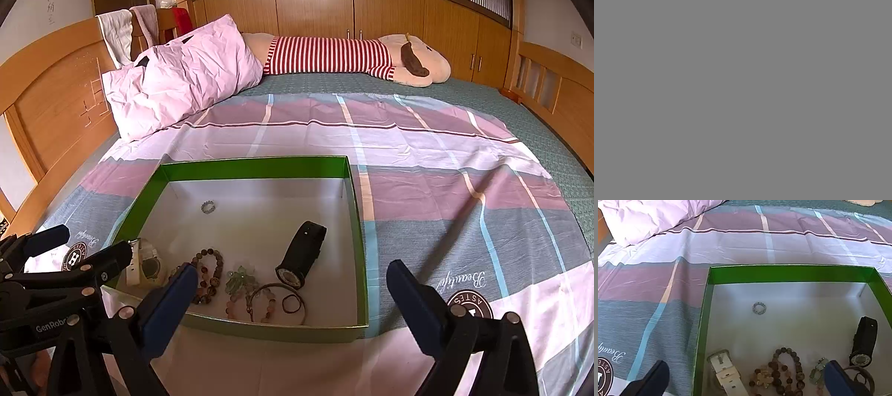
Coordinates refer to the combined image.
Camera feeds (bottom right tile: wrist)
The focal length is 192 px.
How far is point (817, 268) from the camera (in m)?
0.270
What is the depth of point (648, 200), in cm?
46.2
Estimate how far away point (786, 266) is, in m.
0.269
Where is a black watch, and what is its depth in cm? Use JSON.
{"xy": [864, 338], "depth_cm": 21.5}
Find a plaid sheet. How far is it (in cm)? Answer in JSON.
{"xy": [636, 308], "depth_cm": 31.7}
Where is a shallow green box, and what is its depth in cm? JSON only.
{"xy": [792, 271], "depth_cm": 27.4}
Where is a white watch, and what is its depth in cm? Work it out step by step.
Position in the image: (728, 381)
Opposite edges: (718, 383), (739, 372)
Size in pixels = √((739 - 718)² + (383 - 372)²) = 24 px
Physical size ≈ 2.3 cm
Depth = focal length × physical size / size in pixels = 192 × 2.3 / 24 = 18.4 cm
